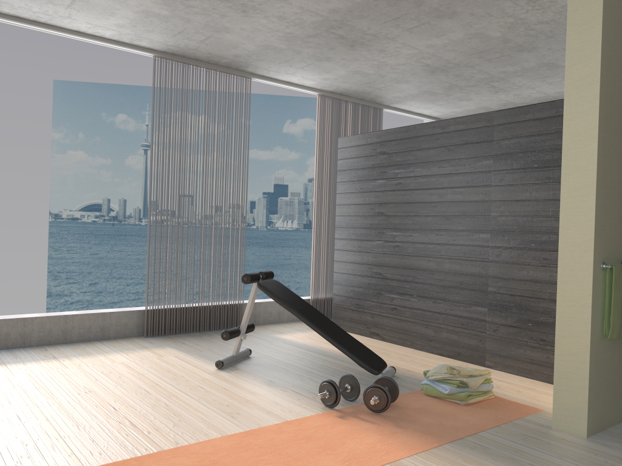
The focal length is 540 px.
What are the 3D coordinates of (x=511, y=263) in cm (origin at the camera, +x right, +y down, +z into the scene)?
(161, 24, 433)

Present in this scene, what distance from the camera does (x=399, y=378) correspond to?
4.05 m

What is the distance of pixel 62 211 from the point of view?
33314mm

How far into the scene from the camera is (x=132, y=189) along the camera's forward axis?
33888 mm

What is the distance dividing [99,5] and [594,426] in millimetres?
4435

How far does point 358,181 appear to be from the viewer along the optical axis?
5771 mm

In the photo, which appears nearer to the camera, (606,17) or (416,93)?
(606,17)

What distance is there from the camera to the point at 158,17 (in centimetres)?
432

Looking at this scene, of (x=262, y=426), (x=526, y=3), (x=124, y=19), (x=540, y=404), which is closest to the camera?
(x=262, y=426)

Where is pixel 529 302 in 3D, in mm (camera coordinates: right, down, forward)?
(1702, 542, 4198)

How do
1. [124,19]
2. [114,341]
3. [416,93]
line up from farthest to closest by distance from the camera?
[416,93] → [114,341] → [124,19]

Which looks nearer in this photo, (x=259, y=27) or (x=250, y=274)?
(x=250, y=274)

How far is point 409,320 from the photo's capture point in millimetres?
5157

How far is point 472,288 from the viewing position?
15.1 ft

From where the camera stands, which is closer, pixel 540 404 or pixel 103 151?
pixel 540 404

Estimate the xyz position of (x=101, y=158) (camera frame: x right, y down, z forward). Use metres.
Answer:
(-13.06, -4.65, 33.63)

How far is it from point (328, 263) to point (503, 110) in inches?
115

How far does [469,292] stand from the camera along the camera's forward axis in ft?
15.2

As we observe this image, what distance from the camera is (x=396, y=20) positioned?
13.9ft

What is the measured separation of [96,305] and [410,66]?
32.4 m

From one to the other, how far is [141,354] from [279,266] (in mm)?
30723

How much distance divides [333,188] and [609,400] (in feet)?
13.4

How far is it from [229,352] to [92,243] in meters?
31.6
